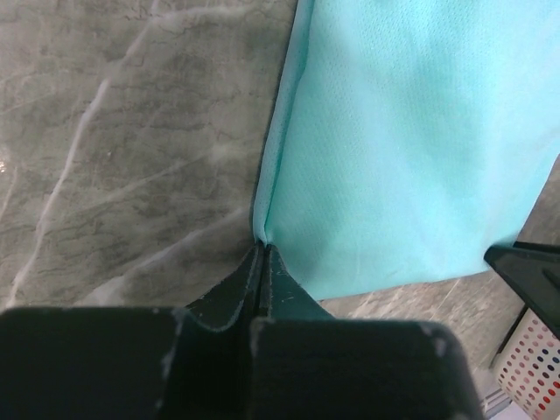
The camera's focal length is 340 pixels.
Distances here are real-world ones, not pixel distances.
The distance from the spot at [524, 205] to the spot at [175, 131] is 244 millimeters.
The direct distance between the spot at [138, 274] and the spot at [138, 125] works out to 55 millimeters.
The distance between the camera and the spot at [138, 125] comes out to 105 millimeters.
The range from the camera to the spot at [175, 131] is 112 millimeters.
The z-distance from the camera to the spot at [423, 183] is 170 millimeters.
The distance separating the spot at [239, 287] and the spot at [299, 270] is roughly 65 millimeters.
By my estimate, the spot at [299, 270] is 156 millimeters from the camera.
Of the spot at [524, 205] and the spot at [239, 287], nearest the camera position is the spot at [239, 287].
